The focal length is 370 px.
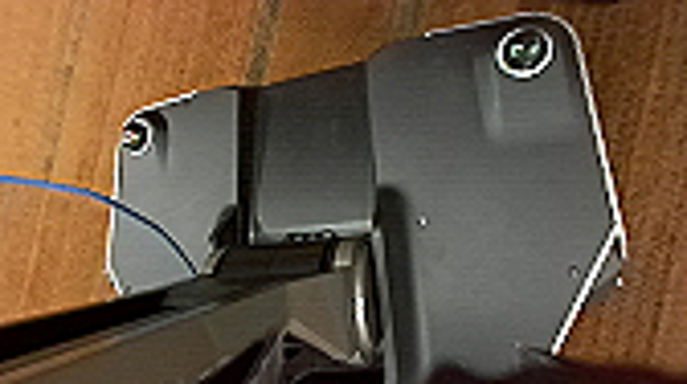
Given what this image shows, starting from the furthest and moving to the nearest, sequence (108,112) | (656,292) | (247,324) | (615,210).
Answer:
(108,112)
(656,292)
(615,210)
(247,324)

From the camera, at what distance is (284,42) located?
80.2cm

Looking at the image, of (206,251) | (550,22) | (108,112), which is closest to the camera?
(550,22)

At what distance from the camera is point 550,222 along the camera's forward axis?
36.2 cm

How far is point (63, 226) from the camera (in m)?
0.991

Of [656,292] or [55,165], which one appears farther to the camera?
[55,165]

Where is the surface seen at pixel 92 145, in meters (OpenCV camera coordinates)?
(-0.659, -0.124, 0.969)

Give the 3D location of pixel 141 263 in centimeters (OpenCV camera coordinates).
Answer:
(-29.2, 10.4, 53.4)

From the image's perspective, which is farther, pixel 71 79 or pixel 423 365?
pixel 71 79

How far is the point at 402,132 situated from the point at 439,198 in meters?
0.086

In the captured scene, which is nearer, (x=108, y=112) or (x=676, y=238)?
(x=676, y=238)

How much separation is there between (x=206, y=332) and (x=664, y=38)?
0.764 m

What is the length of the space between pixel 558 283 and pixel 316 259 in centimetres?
22.9

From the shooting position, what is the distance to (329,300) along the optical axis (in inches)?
11.67

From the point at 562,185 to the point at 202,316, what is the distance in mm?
348

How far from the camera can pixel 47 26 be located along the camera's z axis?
1.058 metres

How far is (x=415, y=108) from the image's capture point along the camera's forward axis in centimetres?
42.2

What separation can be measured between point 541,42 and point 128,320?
0.438 m

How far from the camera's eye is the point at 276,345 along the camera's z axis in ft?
0.730

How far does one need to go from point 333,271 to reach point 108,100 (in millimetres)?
932

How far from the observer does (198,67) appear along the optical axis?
0.874 m

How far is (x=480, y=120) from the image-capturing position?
398 millimetres

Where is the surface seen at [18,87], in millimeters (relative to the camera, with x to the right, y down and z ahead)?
(-948, -305, 1077)
